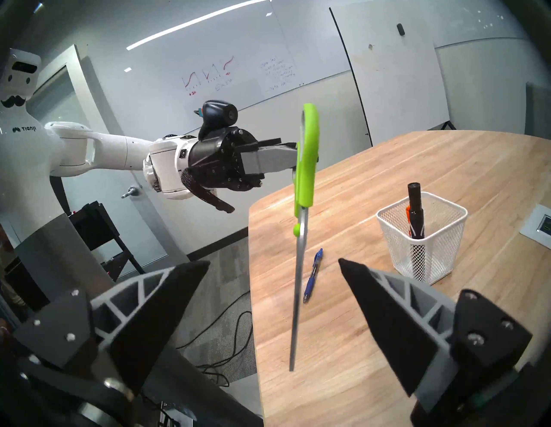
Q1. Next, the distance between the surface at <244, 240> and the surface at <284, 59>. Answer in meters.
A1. Around 1.85 m.

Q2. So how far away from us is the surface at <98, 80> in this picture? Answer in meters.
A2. I'd say 1.52 m.

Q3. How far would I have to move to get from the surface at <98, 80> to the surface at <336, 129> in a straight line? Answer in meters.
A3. Best guess: 2.34 m.

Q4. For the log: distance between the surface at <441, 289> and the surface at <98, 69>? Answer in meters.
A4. Somewhere around 2.57 m.

